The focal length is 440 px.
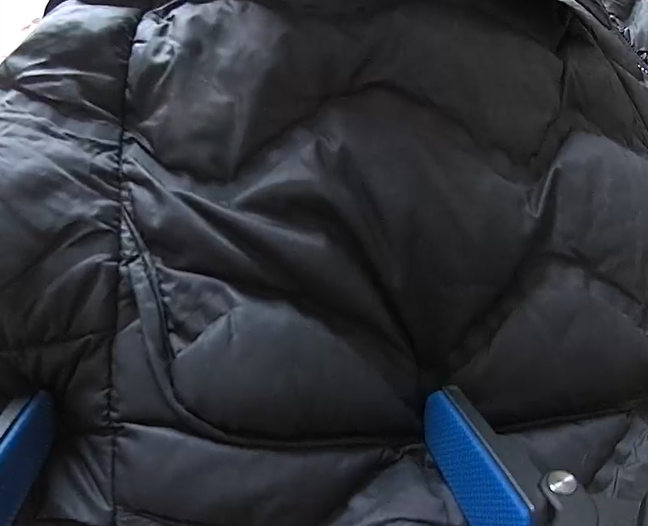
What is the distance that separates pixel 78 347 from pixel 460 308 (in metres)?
0.09

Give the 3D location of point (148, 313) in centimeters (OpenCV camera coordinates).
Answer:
(-3.9, 1.1, 9.0)

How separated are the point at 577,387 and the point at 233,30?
13.5cm

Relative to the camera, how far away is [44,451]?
0.259ft

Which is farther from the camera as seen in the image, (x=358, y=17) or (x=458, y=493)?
(x=358, y=17)

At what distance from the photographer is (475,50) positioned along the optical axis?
121 mm

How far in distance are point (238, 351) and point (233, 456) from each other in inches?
0.92

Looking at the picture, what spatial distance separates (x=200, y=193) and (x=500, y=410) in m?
0.09

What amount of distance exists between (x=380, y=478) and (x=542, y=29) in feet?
0.53

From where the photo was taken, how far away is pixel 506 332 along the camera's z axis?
4.05 inches

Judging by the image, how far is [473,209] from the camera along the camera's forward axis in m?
0.11

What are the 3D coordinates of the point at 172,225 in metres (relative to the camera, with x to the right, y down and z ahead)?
(-0.035, -0.009, 0.096)

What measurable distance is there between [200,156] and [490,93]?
0.09 metres

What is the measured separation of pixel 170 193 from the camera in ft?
0.32

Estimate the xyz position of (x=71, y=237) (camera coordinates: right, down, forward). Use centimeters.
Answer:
(-5.7, -0.6, 8.6)

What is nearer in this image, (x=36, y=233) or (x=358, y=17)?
(x=36, y=233)

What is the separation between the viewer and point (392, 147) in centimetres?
10.9

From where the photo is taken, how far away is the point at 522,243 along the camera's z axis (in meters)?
0.11

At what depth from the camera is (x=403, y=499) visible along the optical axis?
0.09m

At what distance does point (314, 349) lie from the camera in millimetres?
94
